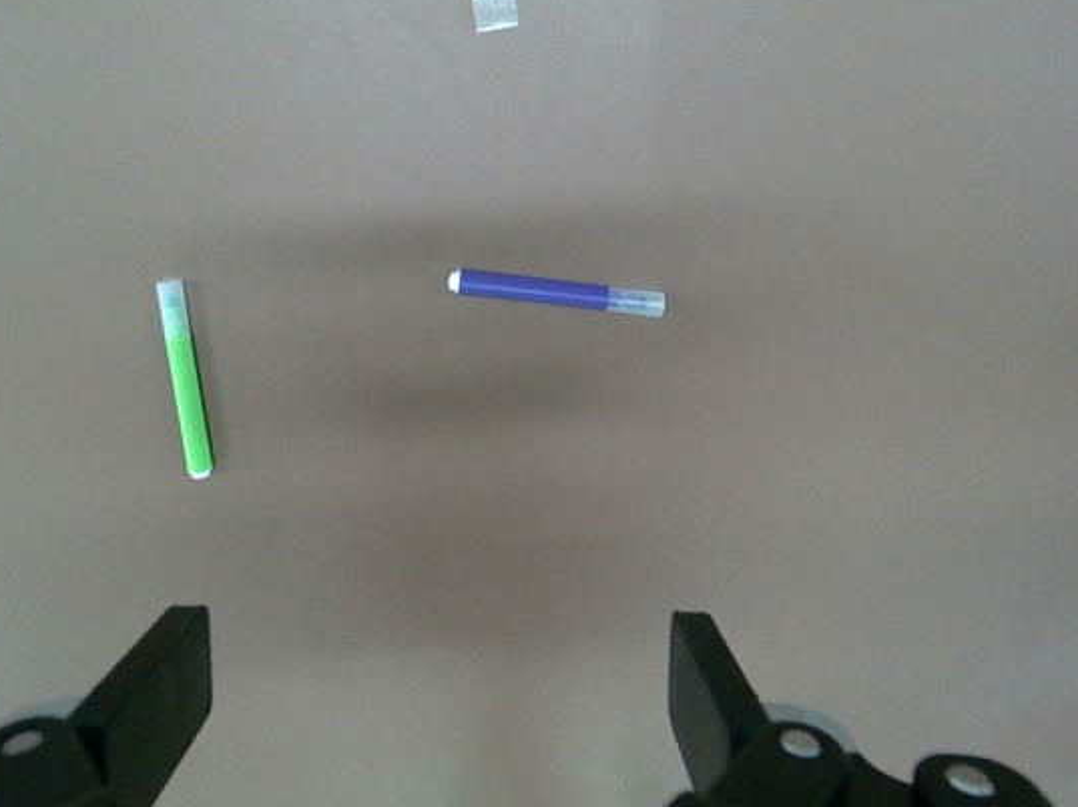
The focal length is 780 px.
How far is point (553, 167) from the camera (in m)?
0.457
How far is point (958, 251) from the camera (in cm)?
47.5
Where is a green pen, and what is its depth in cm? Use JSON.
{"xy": [193, 426], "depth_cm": 50.2}
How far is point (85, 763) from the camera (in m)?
0.100
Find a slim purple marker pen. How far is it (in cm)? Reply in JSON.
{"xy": [474, 284], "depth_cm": 47.7}
